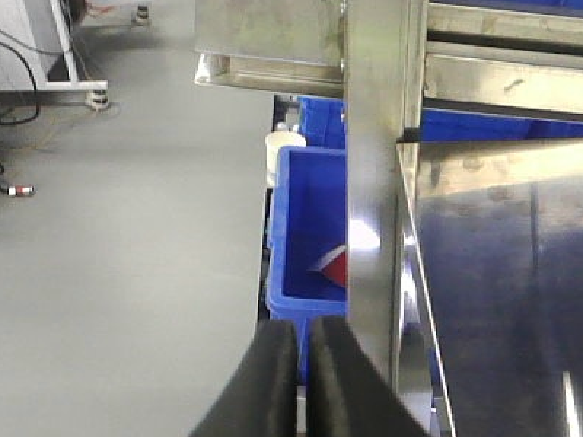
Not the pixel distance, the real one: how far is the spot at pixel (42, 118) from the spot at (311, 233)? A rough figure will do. 1.3 meters.
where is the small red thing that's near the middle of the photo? inside the blue bin
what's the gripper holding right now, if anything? nothing
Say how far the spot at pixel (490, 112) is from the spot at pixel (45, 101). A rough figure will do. 2.0 meters.
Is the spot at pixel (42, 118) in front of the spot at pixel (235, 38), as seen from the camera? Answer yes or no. No.
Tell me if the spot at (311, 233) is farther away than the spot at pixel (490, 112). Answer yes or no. Yes.
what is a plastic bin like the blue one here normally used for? it's used for storing or carrying things.
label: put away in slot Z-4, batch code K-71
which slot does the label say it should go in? slot Z-4
